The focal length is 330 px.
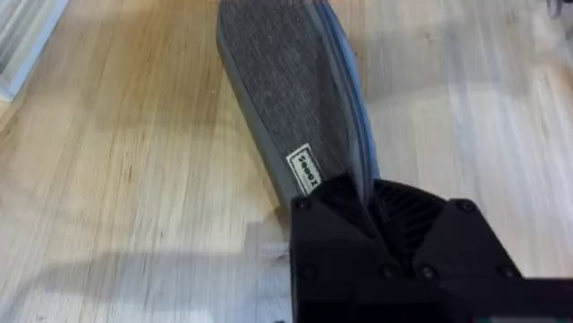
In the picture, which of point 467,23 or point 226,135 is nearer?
point 226,135

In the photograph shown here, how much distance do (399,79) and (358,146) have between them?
0.181m

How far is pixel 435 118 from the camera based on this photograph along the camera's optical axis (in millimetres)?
321

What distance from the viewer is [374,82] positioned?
0.319 metres

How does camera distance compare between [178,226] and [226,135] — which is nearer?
[178,226]

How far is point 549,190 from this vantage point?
324mm

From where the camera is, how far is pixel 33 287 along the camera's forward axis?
205 mm

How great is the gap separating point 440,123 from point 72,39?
336 millimetres

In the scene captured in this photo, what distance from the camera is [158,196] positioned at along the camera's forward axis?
0.786 ft

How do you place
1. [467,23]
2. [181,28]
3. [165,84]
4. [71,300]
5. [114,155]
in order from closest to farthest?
[71,300], [114,155], [165,84], [181,28], [467,23]

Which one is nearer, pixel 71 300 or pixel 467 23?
pixel 71 300

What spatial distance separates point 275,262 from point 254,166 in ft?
0.249

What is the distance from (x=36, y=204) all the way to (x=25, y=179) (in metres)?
0.019

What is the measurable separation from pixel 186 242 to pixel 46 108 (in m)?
0.145

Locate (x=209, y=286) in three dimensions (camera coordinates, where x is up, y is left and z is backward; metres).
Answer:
(-0.084, 0.052, -0.227)

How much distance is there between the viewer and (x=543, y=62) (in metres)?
0.385

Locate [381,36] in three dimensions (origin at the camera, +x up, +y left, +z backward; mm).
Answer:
(134, -102, -340)

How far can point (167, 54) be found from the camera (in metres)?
0.278

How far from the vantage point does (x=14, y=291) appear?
20.3 centimetres

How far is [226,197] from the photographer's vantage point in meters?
0.250

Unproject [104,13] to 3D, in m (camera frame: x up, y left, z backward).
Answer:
(0.128, 0.152, -0.277)

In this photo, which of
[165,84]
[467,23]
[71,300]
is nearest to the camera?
[71,300]

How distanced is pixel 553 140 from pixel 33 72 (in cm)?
49.0
